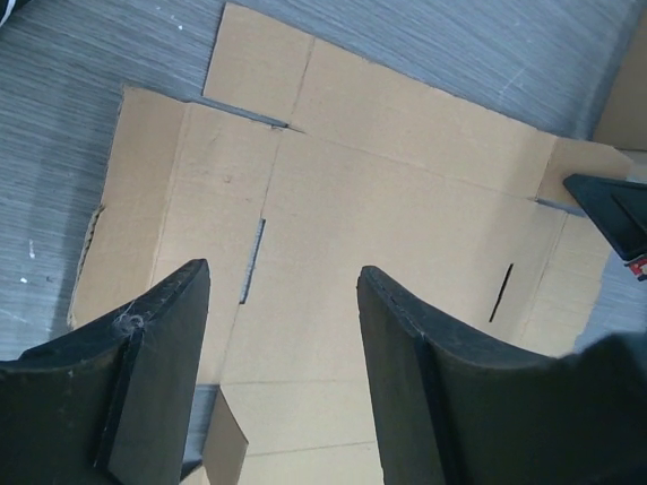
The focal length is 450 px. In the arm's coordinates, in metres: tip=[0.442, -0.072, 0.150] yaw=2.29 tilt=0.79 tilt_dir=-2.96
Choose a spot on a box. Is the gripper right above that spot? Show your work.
Box: pixel (389, 173)
Spot straight below the gripper: (178, 199)
Offset right in the picture: about 0.157 m
Offset up in the picture: about 0.008 m
Picture right, in the arm's axes = (cos(yaw), sin(yaw)) = (cos(2.29), sin(2.29)) = (-0.659, 0.752)
Picture up, in the arm's axes = (-sin(yaw), cos(yaw)) = (-0.752, -0.659)
Move = offset right * picture right + offset up * picture up = 0.157 * (-0.659, 0.752) + 0.008 * (-0.752, -0.659) = (-0.109, 0.113) m
New position = tip + move = (0.442, -0.072) + (-0.109, 0.113) = (0.333, 0.041) m
Distance to move = sqrt((-0.109)^2 + 0.113^2) = 0.157 m
Lined up (within 0.02 m)? 0.157 >= 0.02, so no
